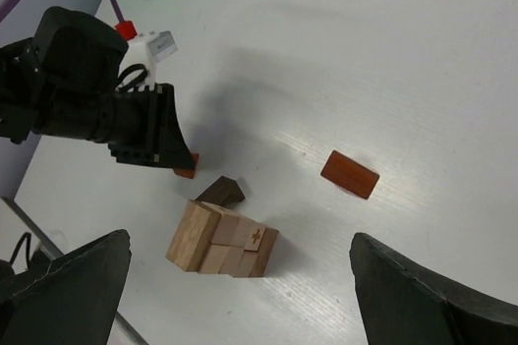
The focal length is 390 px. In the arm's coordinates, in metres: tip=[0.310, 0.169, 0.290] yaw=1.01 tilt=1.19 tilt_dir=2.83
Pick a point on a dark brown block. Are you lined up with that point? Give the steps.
Dark brown block: at (341, 170)
Where the gripper would land if lowered straight down: (393, 270)
Offset right in the picture ≈ -0.038 m
Offset up in the picture ≈ 0.099 m
Picture right, in the arm's axes = (cos(yaw), sin(yaw)) = (cos(1.01), sin(1.01)) = (0.532, 0.847)
Picture up, in the arm's axes = (-sin(yaw), cos(yaw)) = (-0.847, 0.532)
Move = offset right × picture right + offset up × picture up = -0.038 × (0.532, 0.847) + 0.099 × (-0.847, 0.532) = (-0.104, 0.020) m
Goal = tip + move = (0.310, 0.169) + (-0.104, 0.020) = (0.206, 0.189) m
Length of the move = √((-0.104)² + 0.020²) = 0.106 m
Lined up (within 0.02 m)? 0.106 ≥ 0.02, so no
